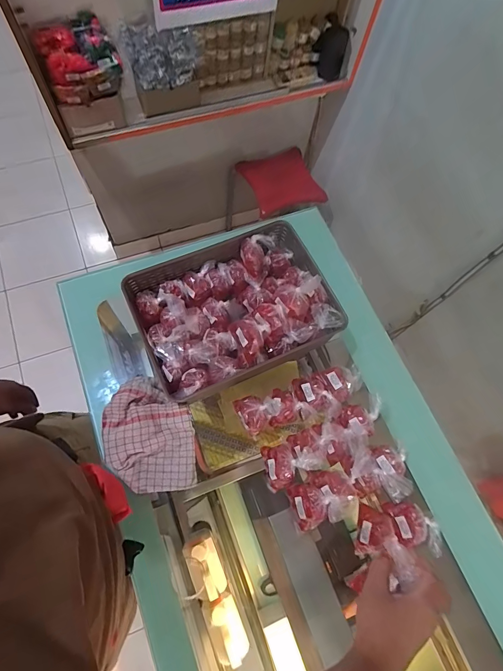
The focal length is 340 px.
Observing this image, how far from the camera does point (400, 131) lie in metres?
1.243

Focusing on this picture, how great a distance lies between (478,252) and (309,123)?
35.96 inches

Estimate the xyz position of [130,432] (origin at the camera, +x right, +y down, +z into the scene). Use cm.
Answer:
(-20.2, 16.2, 54.3)

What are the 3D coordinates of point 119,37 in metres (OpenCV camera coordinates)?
(-0.372, -0.830, 0.995)

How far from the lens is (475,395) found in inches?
42.30

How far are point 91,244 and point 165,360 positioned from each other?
1745 millimetres

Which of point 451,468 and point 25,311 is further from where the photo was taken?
point 25,311

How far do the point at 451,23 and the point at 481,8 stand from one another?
0.073 m

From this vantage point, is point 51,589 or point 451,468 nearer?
point 51,589

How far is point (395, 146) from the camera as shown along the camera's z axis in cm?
128.3

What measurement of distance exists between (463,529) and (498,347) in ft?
1.694

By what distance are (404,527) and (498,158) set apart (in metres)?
0.857

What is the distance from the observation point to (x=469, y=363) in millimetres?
1085

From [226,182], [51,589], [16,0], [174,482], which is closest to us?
[51,589]

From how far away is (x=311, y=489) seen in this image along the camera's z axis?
54.2 cm

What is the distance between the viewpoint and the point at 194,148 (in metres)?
1.352

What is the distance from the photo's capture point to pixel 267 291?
2.184ft

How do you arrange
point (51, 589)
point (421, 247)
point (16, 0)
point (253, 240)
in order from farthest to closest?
1. point (421, 247)
2. point (16, 0)
3. point (253, 240)
4. point (51, 589)

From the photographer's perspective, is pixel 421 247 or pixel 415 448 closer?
pixel 415 448

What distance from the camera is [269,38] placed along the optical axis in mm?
1095

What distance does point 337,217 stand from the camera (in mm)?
1672

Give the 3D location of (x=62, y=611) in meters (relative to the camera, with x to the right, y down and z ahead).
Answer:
(-0.146, 0.214, 0.241)

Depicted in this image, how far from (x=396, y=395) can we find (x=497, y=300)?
38.3 cm
